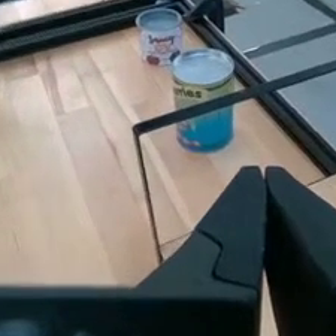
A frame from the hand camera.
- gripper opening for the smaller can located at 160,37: 6.0 cm.
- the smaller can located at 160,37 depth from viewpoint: 67.2 cm.
